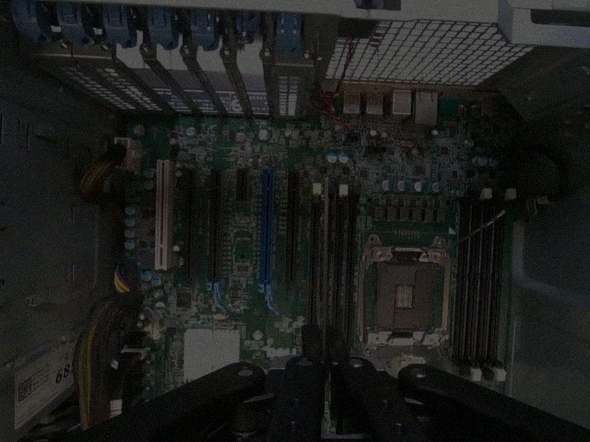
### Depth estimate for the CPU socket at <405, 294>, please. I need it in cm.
30.1cm or so.

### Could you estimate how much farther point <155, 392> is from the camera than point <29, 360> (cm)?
10.1cm, approximately.

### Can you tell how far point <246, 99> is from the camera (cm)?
Looks like 25.0cm.

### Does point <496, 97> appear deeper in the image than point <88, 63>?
Yep

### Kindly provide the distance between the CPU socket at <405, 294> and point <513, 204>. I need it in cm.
Looks like 11.7cm.

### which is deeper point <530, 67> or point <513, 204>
Point <513, 204>, it's more distant.

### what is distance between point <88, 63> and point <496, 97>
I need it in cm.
~28.0cm

